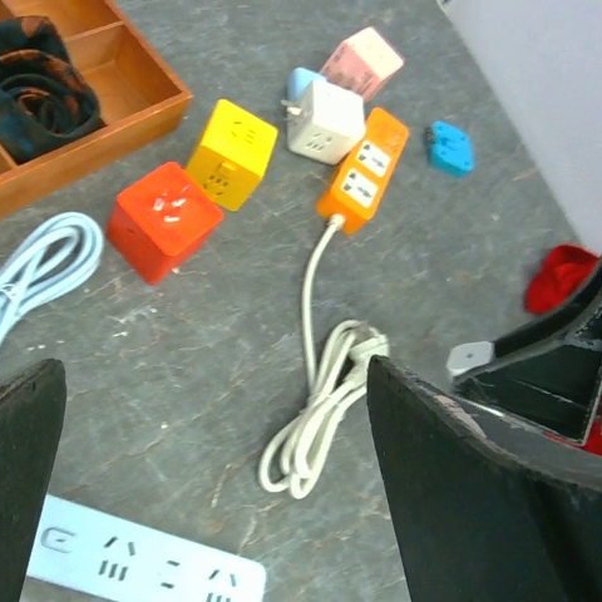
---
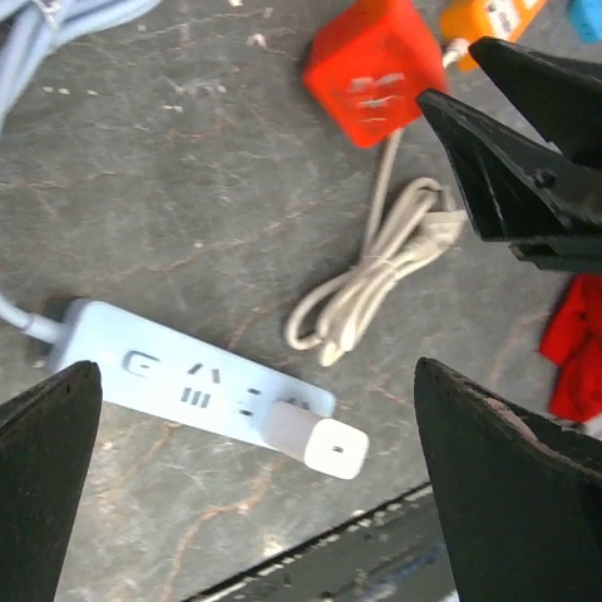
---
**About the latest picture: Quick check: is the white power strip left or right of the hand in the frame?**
left

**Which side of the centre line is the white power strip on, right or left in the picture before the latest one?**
left

